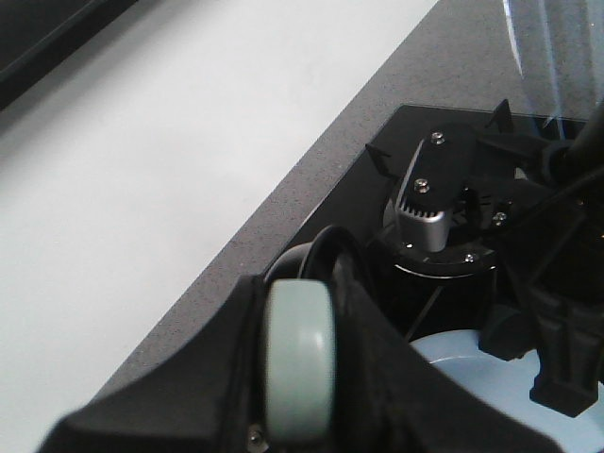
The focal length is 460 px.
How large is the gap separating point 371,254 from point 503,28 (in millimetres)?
429

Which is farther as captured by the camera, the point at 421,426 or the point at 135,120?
the point at 135,120

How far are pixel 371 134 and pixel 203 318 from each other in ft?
1.12

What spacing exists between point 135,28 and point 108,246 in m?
0.24

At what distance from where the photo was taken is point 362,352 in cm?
8.4

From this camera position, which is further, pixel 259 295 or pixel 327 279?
pixel 327 279

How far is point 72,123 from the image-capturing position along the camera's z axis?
471 mm

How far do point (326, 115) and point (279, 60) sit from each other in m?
0.12

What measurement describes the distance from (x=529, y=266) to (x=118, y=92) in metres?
0.43

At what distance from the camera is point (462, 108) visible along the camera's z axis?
0.61m

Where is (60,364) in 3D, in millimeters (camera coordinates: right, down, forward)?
(-272, 179, 525)

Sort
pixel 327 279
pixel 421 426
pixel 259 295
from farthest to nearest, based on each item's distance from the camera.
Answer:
1. pixel 327 279
2. pixel 259 295
3. pixel 421 426

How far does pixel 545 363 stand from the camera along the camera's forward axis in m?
0.21

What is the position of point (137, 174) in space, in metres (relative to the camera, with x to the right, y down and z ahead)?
(-0.189, -0.036, 0.530)

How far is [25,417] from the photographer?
0.51 metres

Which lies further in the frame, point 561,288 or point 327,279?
point 561,288

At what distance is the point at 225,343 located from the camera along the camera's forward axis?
0.08 meters

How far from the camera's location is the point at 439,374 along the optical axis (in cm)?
7.7

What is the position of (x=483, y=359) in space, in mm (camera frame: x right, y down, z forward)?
(128, 108, 329)

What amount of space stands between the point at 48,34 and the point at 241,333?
394mm

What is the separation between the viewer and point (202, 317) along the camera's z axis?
0.57 metres

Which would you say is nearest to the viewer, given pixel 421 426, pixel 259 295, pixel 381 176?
pixel 421 426

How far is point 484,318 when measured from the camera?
309mm
